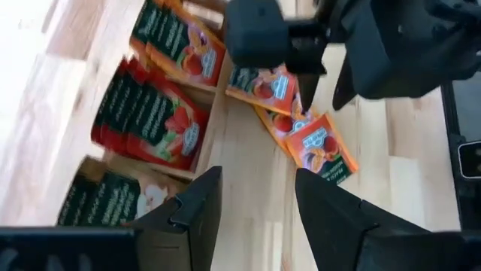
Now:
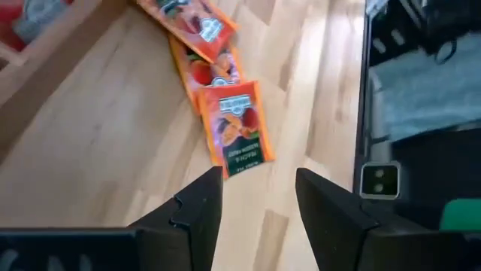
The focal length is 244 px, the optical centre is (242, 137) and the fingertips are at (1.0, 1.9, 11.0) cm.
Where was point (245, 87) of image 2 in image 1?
[319, 121]
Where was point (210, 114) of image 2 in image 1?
[299, 153]
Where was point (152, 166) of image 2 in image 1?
[269, 202]
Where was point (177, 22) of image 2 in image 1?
[256, 94]
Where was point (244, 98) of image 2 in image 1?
[321, 131]
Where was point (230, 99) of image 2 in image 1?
[310, 136]
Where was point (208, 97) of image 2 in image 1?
[293, 140]
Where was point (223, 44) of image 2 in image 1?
[292, 94]
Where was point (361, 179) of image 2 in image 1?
[459, 162]
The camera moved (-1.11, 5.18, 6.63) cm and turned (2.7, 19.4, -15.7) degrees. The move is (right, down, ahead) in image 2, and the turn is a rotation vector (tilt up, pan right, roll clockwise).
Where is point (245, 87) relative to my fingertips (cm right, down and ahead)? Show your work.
In image 1: (319, 121)
Lens distortion: small
Without the rotation = (319, 121) rotated by (-2.7, -19.4, 15.7) degrees = (235, 142)
Parallax in y = 142 - 87 = 55 px
Pixels from centre = 142 - 137 = 5 px
Depth = (focal length × move down - pixels from centre × move ahead) / parallax = (244 × 5.18 - 5 × 6.63) / 55 = (1263.92 - 33.15) / 55 = 1230.77 / 55 = 22.4 cm
Right of the camera = (x - centre x) × depth / focal length = (245 - 242) × 22.4 / 244 = 0.3 cm
Down from the camera = (y - centre y) × depth / focal length = (87 - 137) × 22.4 / 244 = -4.6 cm
From the fingertips = (right, down, depth) - fingertips = (0.3, -4.6, 22.4) - (1.0, 1.9, 11.0) = (-0.7, -6.5, 11.4) cm
Would the fingertips close on that exact spot? no
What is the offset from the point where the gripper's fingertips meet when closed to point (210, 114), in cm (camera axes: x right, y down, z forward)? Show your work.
In image 1: (299, 153)
Lens distortion: small
Without the rotation = (299, 153) rotated by (-2.7, -19.4, 15.7) degrees = (208, 168)
Parallax in y = 168 - 114 = 54 px
Pixels from centre = 168 - 137 = 31 px
Depth = (focal length × move down - pixels from centre × move ahead) / parallax = (244 × 5.18 - 31 × 6.63) / 54 = (1263.92 - 205.53) / 54 = 1058.39 / 54 = 19.6 cm
Right of the camera = (x - centre x) × depth / focal length = (210 - 242) × 19.6 / 244 = -2.6 cm
Down from the camera = (y - centre y) × depth / focal length = (114 - 137) × 19.6 / 244 = -1.8 cm
From the fingertips = (right, down, depth) - fingertips = (-2.6, -1.8, 19.6) - (1.0, 1.9, 11.0) = (-3.6, -3.7, 8.6) cm
Would the fingertips close on that exact spot? no
